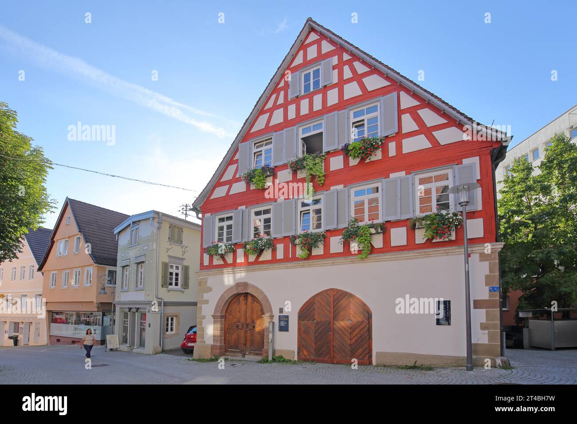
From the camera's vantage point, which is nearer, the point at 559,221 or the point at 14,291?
the point at 559,221

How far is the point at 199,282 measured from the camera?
19.0m

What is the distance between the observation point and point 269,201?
57.1 feet

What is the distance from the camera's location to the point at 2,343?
40.8 metres

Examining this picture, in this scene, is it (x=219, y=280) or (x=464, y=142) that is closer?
(x=464, y=142)

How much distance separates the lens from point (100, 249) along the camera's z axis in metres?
31.7

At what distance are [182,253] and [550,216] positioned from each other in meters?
19.0

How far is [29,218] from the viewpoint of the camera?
23234 millimetres

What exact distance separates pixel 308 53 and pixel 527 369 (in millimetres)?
12723

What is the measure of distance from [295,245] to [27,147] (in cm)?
1672

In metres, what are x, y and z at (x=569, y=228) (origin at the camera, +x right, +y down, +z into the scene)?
(13.56, 0.78, 22.64)

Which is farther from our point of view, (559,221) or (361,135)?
(559,221)

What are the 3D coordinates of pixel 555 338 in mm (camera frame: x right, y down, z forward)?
(10548, 4981, 18484)

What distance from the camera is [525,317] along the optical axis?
68.6ft

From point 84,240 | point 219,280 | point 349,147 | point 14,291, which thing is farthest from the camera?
point 14,291

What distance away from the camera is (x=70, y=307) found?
32.4 meters

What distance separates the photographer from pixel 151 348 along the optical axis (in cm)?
2250

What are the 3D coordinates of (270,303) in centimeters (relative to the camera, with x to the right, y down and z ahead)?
(-62, 323, 1659)

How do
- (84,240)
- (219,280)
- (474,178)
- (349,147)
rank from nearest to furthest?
(474,178)
(349,147)
(219,280)
(84,240)

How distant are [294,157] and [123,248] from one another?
49.6ft

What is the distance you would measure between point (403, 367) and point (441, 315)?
183 centimetres

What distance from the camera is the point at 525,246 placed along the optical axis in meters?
22.6

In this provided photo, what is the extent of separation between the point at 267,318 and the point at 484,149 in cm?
900
